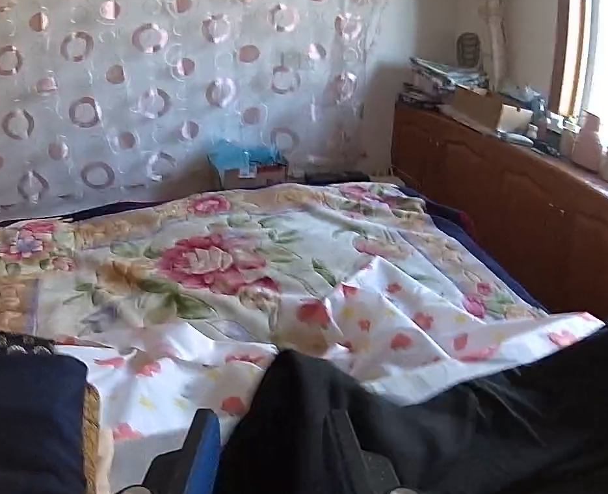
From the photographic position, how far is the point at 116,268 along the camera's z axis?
2.841 ft

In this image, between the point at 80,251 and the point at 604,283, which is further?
the point at 604,283

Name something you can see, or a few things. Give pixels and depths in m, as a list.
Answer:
- floral bedsheet (216,271): 0.890 m

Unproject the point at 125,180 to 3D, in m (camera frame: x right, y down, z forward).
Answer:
(-0.793, -0.328, 1.681)

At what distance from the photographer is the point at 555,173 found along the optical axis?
124.6cm

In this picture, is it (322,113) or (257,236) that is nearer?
(257,236)

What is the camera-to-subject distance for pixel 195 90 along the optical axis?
1.64 metres

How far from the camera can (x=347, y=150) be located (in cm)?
202.5

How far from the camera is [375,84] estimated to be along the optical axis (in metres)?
1.92

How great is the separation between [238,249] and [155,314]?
29.7 centimetres

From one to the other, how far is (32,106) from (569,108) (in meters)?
2.35

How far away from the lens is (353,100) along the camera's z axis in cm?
191.0

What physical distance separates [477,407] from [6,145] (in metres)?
1.88

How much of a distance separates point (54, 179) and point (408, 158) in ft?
5.58

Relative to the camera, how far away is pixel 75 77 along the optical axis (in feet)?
4.54

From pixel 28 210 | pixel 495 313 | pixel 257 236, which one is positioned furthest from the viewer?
pixel 28 210

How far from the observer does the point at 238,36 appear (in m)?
1.59

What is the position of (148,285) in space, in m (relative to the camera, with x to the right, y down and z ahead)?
(-0.333, 0.075, 0.818)
